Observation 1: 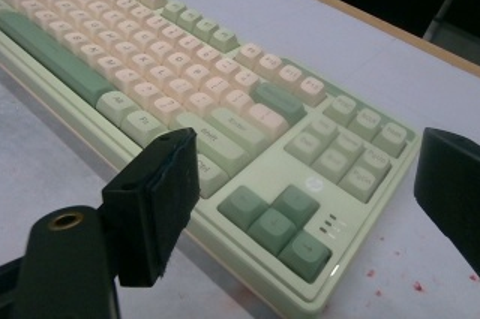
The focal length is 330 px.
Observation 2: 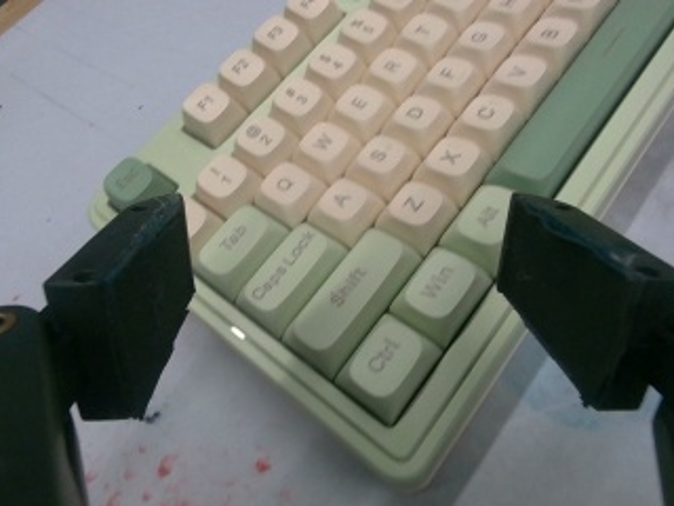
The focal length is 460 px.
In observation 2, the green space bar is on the right.
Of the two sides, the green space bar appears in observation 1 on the left.
